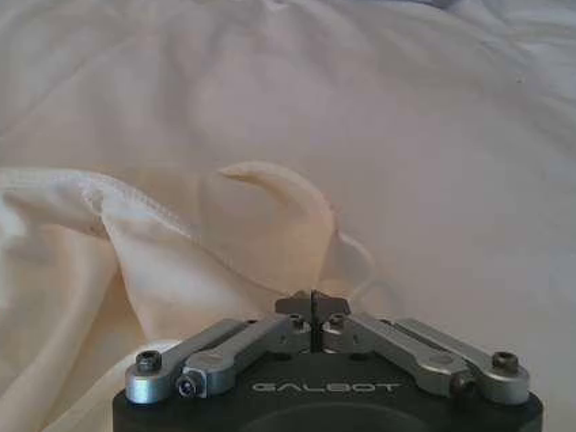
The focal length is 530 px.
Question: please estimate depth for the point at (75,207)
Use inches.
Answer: 9.5

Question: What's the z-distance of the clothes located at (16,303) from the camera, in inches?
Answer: 7.7

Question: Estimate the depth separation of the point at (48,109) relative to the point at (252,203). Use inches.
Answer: 3.2

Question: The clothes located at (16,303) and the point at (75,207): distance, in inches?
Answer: 2.2

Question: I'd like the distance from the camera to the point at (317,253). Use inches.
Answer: 9.7

